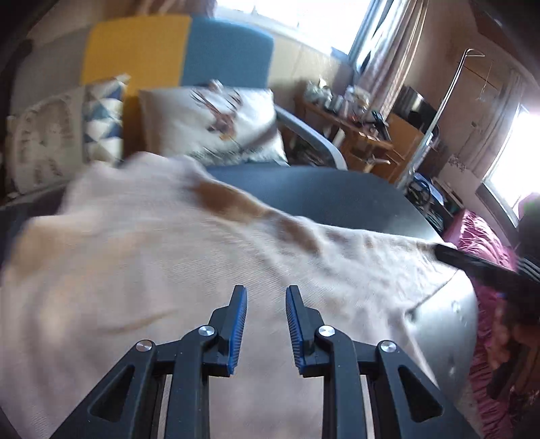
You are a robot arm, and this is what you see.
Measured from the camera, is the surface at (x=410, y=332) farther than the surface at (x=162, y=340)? yes
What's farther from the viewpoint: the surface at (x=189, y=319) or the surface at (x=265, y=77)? Comparing how far the surface at (x=189, y=319) and the surface at (x=265, y=77) are from the camera, the farther is the surface at (x=265, y=77).
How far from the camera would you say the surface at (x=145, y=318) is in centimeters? Along the camera's viewing axis, the surface at (x=145, y=318) is 12.6 centimetres out.
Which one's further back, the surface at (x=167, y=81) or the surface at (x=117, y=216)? Of the surface at (x=167, y=81) and the surface at (x=117, y=216), the one farther from the camera is the surface at (x=167, y=81).
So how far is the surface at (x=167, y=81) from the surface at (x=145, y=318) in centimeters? The vector from the surface at (x=167, y=81) to the surface at (x=145, y=318) has a length of 75.0 centimetres.
